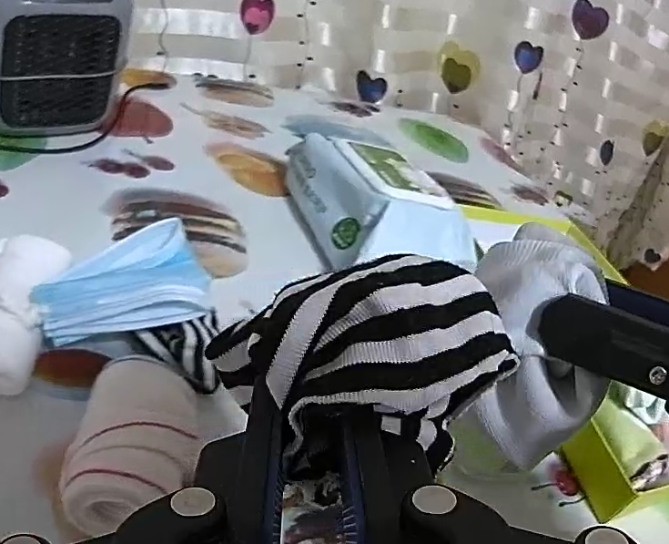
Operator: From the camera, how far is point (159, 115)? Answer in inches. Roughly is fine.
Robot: 20 in.
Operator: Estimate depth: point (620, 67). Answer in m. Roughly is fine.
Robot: 0.81 m.
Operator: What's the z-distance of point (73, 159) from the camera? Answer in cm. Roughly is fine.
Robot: 40 cm.
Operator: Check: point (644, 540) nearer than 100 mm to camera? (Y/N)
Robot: N.
